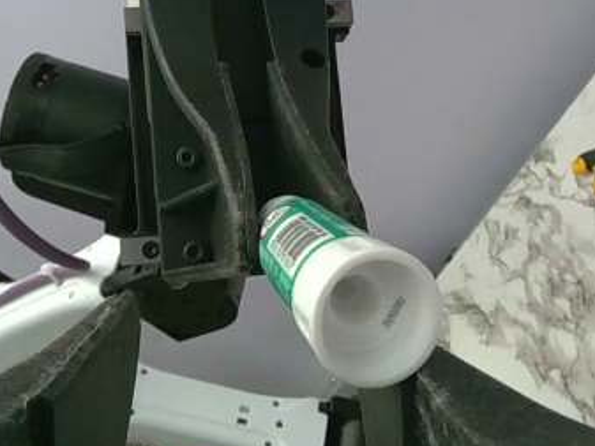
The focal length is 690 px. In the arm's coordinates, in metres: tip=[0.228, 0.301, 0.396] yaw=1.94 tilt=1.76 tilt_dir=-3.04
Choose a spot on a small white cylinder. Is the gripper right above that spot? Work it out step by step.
Small white cylinder: pixel (362, 298)
Going straight down, the gripper lands: right of the image
Offset right in the image ≈ 0.037 m, ignoring height (the point only appears left of the landing spot because of the viewpoint)
Offset up in the image ≈ -0.038 m
Image right, in the arm's axes = (cos(yaw), sin(yaw)) = (cos(1.94), sin(1.94)) = (-0.361, 0.933)
Image up, in the arm's axes = (-sin(yaw), cos(yaw)) = (-0.933, -0.361)
Move = offset right × image right + offset up × image up = 0.037 × (-0.361, 0.933) + (-0.038) × (-0.933, -0.361) = (0.022, 0.048) m
Goal = tip + move = (0.228, 0.301) + (0.022, 0.048) = (0.250, 0.349) m
Length of the move = √(0.022² + 0.048²) = 0.053 m
Lined up (within 0.02 m)? 0.053 ≥ 0.02, so no
